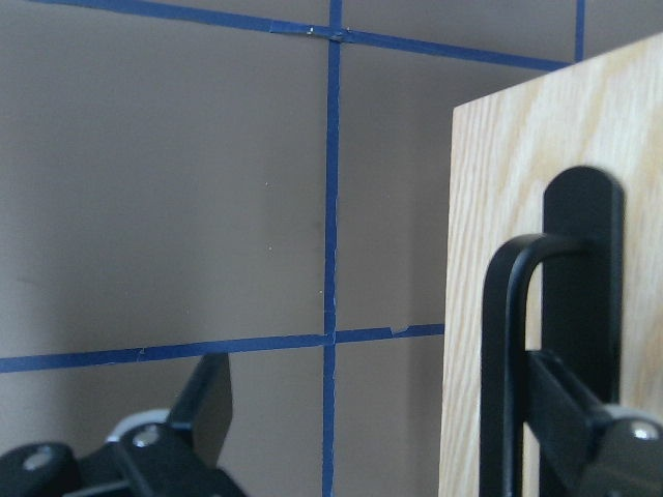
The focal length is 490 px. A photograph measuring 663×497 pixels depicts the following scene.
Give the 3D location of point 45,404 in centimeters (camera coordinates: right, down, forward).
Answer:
(-19.8, 10.6, 32.5)

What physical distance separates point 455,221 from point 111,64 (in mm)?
248

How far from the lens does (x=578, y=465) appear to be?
10.7cm

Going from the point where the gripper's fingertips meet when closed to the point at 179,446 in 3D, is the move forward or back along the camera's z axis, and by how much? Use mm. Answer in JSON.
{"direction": "back", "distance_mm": 62}

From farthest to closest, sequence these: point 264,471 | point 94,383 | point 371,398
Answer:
point 371,398 → point 264,471 → point 94,383

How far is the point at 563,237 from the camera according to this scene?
0.531ft

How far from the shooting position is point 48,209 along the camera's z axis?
1.037 feet

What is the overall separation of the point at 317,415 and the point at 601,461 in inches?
12.74

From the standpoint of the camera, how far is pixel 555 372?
0.416 ft

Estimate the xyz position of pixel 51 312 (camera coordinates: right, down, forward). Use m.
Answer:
(-0.192, 0.043, 0.322)

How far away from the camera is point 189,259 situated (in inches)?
13.70

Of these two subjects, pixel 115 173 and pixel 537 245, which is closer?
pixel 537 245

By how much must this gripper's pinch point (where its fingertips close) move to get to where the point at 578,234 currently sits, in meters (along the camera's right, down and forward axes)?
(0.073, -0.043, 0.012)

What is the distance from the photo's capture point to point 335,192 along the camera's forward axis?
1.244 feet

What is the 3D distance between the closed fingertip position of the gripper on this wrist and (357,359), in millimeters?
244

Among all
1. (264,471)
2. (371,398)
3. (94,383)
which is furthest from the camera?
(371,398)

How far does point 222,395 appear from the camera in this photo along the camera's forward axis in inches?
5.28

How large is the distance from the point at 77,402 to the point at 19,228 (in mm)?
123

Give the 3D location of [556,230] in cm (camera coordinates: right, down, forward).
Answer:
(8.0, -0.6, 17.9)

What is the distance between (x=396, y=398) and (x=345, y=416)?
0.154 ft

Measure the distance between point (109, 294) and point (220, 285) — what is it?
74 mm

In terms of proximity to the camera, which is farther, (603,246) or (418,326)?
(418,326)

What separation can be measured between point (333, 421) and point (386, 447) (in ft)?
0.187

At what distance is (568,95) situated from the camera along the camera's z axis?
188mm

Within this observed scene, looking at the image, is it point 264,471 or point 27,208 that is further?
point 264,471

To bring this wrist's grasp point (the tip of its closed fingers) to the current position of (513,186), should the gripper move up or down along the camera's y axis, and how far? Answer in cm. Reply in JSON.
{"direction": "up", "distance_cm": 6.5}

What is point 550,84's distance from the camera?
0.641ft
